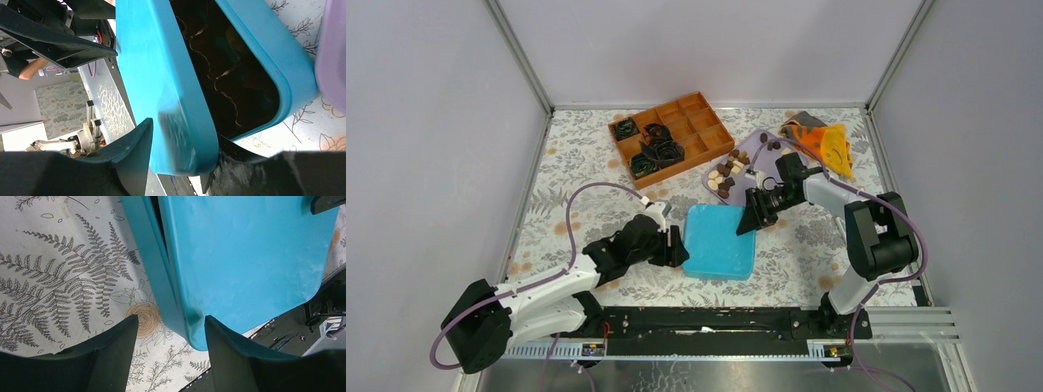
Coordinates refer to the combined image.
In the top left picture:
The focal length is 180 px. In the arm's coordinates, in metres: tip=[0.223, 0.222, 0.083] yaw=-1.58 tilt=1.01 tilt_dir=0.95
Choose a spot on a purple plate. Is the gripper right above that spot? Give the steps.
Purple plate: at (332, 53)
Where the gripper would land: (173, 121)
Offset right in the image ~ 0.075 m
Offset up in the image ~ 0.057 m
Image right, in the arm's axes = (cos(yaw), sin(yaw)) = (cos(-1.58), sin(-1.58)) = (-0.009, -1.000)
Image up, in the arm's axes = (-sin(yaw), cos(yaw)) = (1.000, -0.009)
Move = offset right * image right + offset up * image up = 0.075 * (-0.009, -1.000) + 0.057 * (1.000, -0.009) = (0.056, -0.076) m
Target = tip + move = (0.223, 0.222) + (0.056, -0.076) = (0.279, 0.146) m
Distance to move = sqrt(0.056**2 + (-0.076)**2) = 0.094 m
Lined up (within 0.02 m)? 0.094 >= 0.02, so no
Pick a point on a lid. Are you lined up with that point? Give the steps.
Lid: at (163, 69)
Where the gripper would land: (173, 121)
Offset right in the image ~ 0.019 m, ignoring height (the point only appears left of the landing spot because of the viewpoint)
Offset up in the image ~ 0.050 m
Image right, in the arm's axes = (cos(yaw), sin(yaw)) = (cos(-1.58), sin(-1.58)) = (-0.009, -1.000)
Image up, in the arm's axes = (-sin(yaw), cos(yaw)) = (1.000, -0.009)
Move = offset right * image right + offset up * image up = 0.019 * (-0.009, -1.000) + 0.050 * (1.000, -0.009) = (0.050, -0.019) m
Target = tip + move = (0.223, 0.222) + (0.050, -0.019) = (0.273, 0.203) m
Distance to move = sqrt(0.050**2 + (-0.019)**2) = 0.053 m
Lined up (within 0.02 m)? 0.053 >= 0.02, so no
